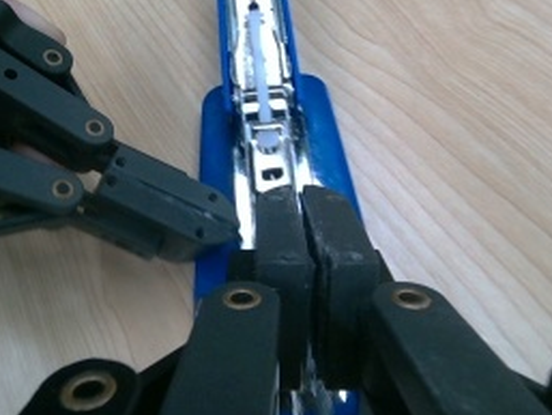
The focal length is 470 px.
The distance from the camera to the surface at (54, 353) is 5.8 inches.
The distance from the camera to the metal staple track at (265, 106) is 5.8 inches.
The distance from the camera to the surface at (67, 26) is 8.4 inches.
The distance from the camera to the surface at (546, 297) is 5.8 inches.
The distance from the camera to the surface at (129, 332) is 5.9 inches.
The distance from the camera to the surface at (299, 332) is 3.1 inches.
